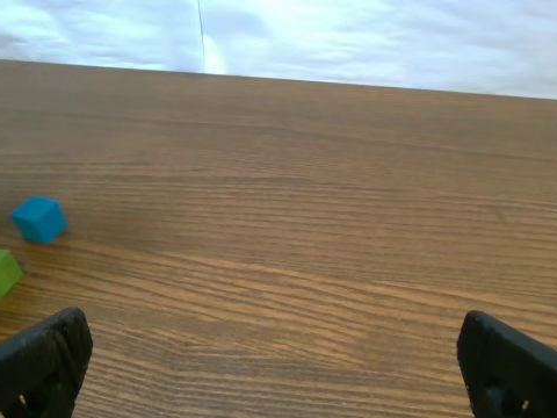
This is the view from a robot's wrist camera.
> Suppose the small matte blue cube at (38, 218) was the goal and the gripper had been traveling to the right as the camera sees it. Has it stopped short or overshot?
Overshot.
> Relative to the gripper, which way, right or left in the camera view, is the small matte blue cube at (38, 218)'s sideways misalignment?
Left.
